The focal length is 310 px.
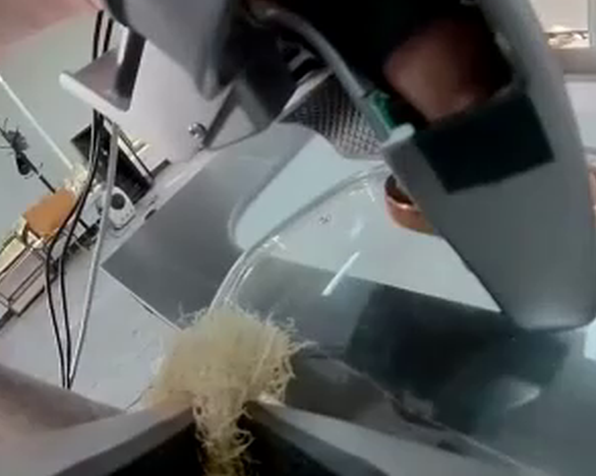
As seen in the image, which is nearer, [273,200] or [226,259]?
[226,259]

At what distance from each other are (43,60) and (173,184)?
2253 mm

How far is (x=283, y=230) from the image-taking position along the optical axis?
9.71 inches

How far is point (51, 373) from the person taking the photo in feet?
5.555

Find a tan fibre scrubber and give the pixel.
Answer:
(222,363)

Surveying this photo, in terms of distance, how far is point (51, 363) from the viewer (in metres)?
1.771

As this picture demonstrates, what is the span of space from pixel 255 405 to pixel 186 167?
3699 millimetres

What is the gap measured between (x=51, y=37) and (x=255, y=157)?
421.9 cm

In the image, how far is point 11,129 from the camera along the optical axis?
2.408 m

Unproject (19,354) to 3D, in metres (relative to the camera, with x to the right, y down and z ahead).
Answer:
(-2.508, 1.080, 1.974)

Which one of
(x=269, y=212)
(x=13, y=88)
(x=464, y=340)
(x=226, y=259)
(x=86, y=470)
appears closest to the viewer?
(x=86, y=470)

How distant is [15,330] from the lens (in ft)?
7.540

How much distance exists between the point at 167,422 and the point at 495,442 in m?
0.121

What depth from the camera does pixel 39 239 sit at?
256.3cm

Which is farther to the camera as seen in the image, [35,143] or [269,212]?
[35,143]

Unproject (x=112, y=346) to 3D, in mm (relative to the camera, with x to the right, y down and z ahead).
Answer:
(-1222, 738, 1738)

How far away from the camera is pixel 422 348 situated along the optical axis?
142 mm

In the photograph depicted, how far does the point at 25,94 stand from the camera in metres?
2.472
